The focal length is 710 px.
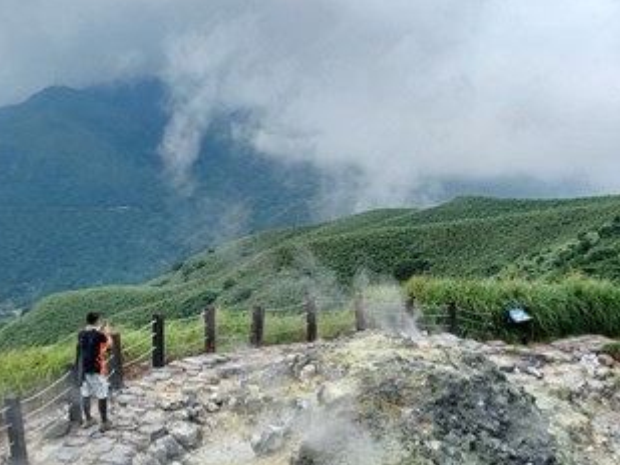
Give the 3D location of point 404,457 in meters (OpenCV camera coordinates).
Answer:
(0.94, 2.26, 7.05)

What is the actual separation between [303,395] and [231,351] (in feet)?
14.5

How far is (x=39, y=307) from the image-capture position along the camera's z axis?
7001cm

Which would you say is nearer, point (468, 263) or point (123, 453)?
point (123, 453)

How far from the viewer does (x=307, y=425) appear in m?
7.86

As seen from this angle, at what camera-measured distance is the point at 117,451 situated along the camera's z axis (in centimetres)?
764

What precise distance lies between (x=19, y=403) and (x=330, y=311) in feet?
32.7

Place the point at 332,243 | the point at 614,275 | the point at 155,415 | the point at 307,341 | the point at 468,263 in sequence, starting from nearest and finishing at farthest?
1. the point at 155,415
2. the point at 307,341
3. the point at 614,275
4. the point at 468,263
5. the point at 332,243

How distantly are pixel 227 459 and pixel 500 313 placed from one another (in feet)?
30.8

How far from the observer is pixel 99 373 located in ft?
27.7

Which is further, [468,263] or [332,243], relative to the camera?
[332,243]

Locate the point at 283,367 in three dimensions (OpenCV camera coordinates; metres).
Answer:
(-0.37, 1.94, 10.16)

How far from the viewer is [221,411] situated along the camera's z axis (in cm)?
935

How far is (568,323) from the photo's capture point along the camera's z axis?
15.8 m

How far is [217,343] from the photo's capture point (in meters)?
13.5

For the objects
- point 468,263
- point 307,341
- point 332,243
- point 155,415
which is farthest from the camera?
point 332,243

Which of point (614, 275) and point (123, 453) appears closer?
point (123, 453)

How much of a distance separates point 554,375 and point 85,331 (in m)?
7.73

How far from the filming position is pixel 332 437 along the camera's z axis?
7.32 m

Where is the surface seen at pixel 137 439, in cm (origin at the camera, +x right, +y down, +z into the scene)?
(-194, 234, 803)

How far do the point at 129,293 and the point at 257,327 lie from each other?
68090 mm

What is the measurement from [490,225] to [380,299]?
204ft

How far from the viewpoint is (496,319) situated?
15.8m
